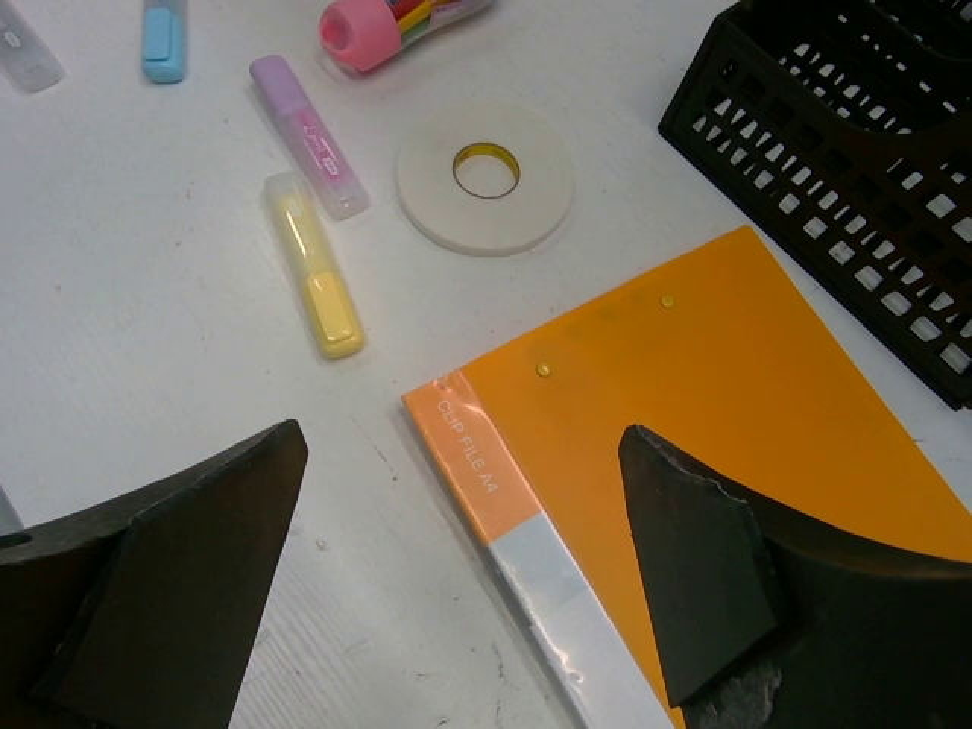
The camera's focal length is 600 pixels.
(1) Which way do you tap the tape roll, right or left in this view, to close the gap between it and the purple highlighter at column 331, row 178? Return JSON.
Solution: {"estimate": "left"}
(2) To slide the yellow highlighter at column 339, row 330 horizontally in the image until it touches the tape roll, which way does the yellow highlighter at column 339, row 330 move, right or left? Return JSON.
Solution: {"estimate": "right"}
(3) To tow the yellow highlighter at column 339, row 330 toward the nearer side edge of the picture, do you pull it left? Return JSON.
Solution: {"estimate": "yes"}
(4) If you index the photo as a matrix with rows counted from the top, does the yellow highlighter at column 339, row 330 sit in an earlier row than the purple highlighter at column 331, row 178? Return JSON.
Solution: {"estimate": "no"}
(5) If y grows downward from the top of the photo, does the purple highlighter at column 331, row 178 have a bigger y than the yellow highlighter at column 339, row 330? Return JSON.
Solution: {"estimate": "no"}
